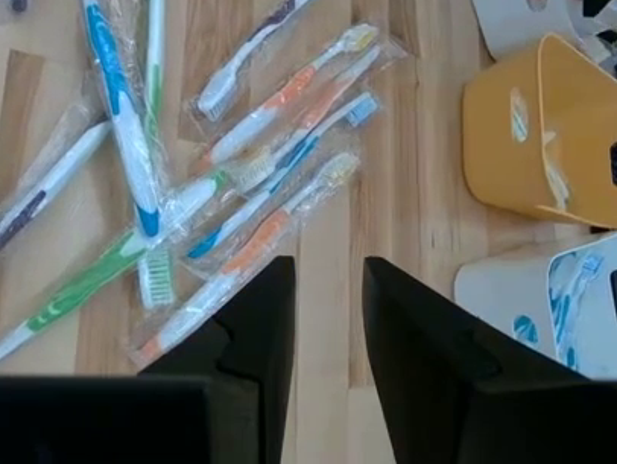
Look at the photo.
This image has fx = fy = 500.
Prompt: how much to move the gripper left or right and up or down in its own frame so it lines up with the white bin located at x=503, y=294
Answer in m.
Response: Right by 0.156 meters; down by 0.148 meters.

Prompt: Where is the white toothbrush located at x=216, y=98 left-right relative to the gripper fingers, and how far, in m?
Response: Left by 0.048 meters.

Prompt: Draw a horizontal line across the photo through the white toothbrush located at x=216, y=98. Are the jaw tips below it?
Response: Yes.

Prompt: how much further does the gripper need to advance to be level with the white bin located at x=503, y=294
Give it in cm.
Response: 22.6 centimeters.

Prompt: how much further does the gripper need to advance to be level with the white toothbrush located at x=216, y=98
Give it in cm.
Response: 18.5 centimeters.

